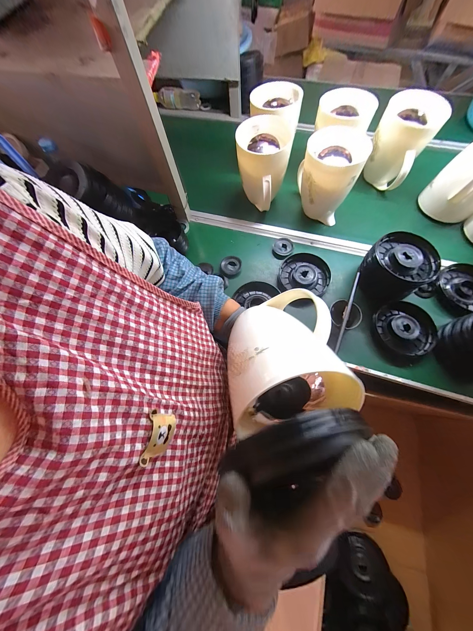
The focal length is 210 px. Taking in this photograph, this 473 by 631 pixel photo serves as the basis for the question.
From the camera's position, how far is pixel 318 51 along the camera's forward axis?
1.349m

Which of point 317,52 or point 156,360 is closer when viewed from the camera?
point 156,360

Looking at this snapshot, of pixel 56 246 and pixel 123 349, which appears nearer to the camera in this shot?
pixel 56 246

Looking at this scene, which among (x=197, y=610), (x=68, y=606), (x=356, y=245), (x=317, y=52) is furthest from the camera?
(x=317, y=52)

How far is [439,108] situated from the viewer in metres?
0.540

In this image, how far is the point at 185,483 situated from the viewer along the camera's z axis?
0.738ft

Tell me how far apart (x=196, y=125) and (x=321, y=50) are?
1308 mm

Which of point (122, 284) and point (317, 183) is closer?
point (122, 284)

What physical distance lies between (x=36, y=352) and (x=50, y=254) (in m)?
0.078

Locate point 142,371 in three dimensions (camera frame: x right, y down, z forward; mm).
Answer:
(-97, 58, 216)

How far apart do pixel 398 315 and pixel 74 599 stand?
666 mm

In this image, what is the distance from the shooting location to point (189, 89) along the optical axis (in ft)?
2.339

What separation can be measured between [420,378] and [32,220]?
699 mm

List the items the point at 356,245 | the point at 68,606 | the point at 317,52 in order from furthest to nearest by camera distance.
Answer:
the point at 317,52, the point at 356,245, the point at 68,606

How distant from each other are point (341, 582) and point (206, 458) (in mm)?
812

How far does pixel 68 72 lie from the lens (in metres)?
0.388

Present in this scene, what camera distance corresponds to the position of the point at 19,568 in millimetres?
125

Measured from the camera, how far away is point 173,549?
8.13 inches

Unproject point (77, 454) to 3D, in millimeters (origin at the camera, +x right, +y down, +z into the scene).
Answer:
(-108, 94, 142)

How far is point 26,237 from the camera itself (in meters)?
0.155

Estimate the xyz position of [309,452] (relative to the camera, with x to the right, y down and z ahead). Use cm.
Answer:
(5.0, 9.4, 14.3)

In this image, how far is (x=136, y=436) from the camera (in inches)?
7.29

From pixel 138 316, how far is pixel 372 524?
0.981 metres
